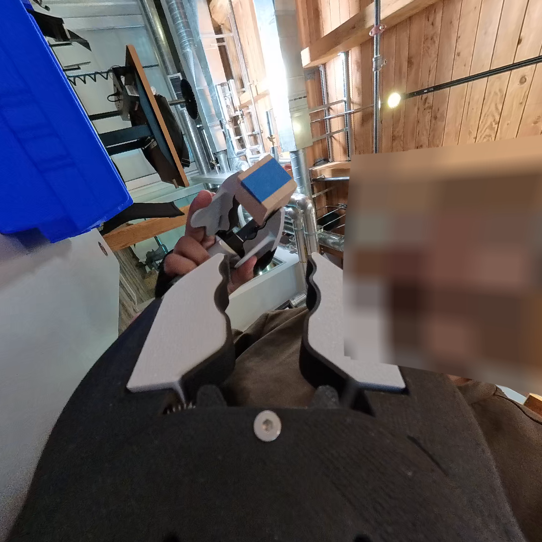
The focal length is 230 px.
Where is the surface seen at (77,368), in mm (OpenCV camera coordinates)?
(-168, 85, 198)

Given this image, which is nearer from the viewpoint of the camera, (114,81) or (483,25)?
(114,81)

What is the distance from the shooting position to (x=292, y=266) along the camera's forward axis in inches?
144.43

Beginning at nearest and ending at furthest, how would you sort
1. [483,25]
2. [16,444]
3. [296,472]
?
[296,472] < [16,444] < [483,25]

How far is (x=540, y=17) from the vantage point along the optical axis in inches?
56.98

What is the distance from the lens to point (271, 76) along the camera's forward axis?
2.438m

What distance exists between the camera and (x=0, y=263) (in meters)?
0.174

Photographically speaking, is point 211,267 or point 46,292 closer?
point 211,267

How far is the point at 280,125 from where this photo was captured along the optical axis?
264.9 centimetres

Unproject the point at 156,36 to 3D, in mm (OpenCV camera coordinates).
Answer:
(-2444, -4987, 4843)

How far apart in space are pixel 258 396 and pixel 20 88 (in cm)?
35.0

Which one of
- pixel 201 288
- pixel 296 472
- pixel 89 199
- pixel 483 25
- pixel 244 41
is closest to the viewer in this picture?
pixel 296 472

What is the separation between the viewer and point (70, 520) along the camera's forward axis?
3.8cm

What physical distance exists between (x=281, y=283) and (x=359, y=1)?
325.8 centimetres

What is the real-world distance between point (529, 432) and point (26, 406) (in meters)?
0.406

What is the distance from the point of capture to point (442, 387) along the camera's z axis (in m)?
0.062

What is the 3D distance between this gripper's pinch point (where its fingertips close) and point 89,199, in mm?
182

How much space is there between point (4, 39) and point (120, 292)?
3887mm

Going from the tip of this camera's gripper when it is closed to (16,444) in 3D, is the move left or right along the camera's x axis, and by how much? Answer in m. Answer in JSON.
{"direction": "left", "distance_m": 0.130}

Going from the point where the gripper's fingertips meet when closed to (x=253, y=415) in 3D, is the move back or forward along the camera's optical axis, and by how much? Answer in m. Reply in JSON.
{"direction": "back", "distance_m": 0.093}

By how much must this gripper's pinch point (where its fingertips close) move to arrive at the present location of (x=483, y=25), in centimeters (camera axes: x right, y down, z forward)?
(154.2, -177.3, 150.7)

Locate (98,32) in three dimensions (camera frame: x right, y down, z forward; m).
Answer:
(-3.607, -4.990, 4.760)

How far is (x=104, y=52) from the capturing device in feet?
16.059

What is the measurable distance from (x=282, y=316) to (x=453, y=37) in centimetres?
277.6

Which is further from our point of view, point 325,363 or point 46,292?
point 46,292

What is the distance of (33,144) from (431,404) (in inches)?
11.63

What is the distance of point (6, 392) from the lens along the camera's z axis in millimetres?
126
